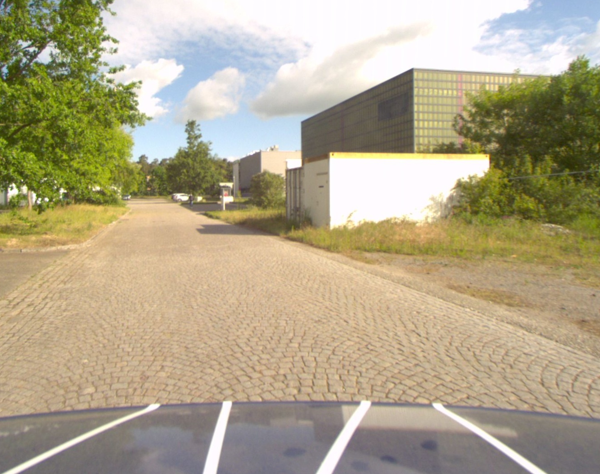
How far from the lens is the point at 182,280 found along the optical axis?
25.5 ft

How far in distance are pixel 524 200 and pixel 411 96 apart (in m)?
19.3

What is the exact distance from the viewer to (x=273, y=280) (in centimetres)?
779

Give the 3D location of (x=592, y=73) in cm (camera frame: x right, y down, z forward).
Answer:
(1088, -634, 1743)

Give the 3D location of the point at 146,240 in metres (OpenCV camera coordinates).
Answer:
(-5.58, 0.16, 14.03)

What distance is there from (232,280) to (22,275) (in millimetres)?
4448

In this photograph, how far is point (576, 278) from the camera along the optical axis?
8.30m

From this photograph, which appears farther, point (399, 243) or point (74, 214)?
point (74, 214)

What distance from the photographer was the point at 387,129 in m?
34.5

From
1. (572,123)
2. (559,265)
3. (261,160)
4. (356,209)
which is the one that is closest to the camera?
(559,265)

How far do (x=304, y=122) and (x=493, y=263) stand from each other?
44102mm

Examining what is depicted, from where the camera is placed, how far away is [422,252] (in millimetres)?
10742

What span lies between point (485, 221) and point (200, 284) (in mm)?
9982

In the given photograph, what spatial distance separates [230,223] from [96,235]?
803 cm

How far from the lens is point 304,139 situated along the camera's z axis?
51.5 meters

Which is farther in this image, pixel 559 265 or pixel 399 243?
pixel 399 243

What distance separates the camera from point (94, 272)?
8.49 metres

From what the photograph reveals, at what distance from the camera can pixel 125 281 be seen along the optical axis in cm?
757

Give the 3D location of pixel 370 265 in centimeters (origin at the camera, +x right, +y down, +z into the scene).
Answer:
(140, 60, 945)

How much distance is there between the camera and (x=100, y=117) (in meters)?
11.6

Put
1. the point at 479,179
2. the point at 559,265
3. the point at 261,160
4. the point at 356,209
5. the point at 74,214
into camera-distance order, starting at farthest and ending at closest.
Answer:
the point at 261,160
the point at 74,214
the point at 479,179
the point at 356,209
the point at 559,265

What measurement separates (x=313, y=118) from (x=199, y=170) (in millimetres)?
23265

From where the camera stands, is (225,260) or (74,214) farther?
(74,214)
